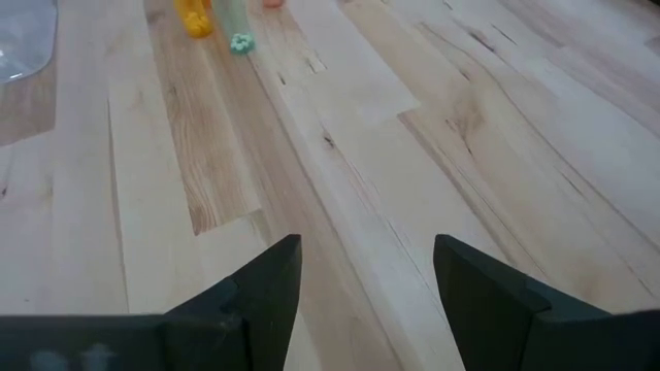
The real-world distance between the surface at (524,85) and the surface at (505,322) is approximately 0.238 metres.
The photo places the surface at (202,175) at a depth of 0.229 metres.
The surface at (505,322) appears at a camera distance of 0.063 metres.
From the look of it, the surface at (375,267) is 0.186 metres from the camera.
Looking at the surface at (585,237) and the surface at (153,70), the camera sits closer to the surface at (585,237).
